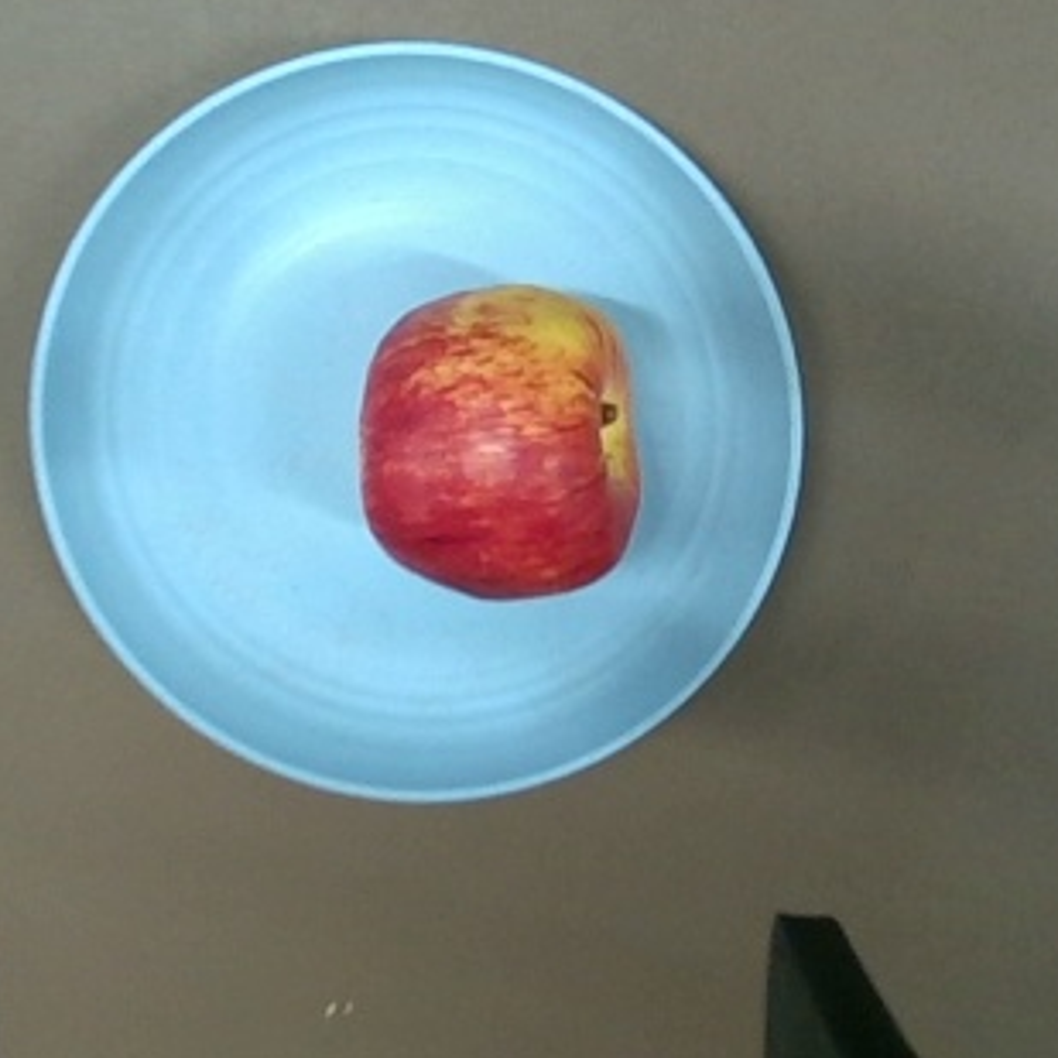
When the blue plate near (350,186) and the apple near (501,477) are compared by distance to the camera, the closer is the apple.
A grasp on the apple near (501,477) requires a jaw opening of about 6.1 cm.
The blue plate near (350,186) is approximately 19.8 cm in width.
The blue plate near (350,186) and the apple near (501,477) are 10.1 cm apart.
